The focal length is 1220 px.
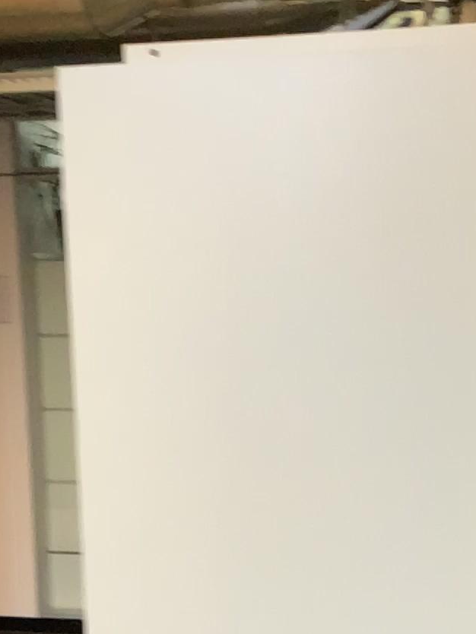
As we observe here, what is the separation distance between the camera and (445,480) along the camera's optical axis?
1.20 m

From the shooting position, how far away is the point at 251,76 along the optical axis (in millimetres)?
1255

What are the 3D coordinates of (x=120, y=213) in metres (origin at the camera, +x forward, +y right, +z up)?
(1.29, -0.12, 0.11)

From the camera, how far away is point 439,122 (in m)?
1.19

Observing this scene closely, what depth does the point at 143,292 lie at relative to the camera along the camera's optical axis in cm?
128

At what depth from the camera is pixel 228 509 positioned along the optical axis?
127cm

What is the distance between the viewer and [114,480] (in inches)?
51.6

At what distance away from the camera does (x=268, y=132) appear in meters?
1.24

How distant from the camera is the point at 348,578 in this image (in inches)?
48.7

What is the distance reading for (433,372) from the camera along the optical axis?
1.20 meters
